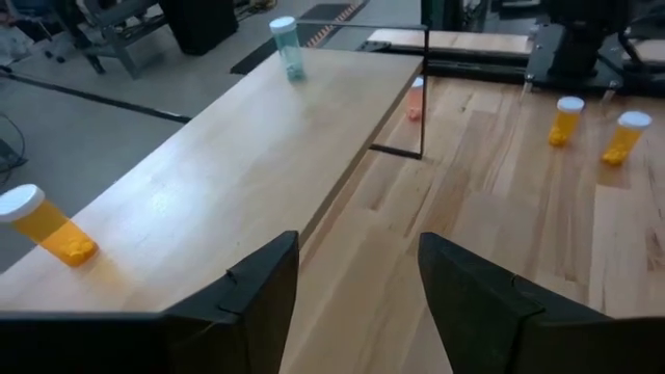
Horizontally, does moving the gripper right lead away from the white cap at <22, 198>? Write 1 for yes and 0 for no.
1

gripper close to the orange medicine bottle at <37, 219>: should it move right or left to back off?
Right

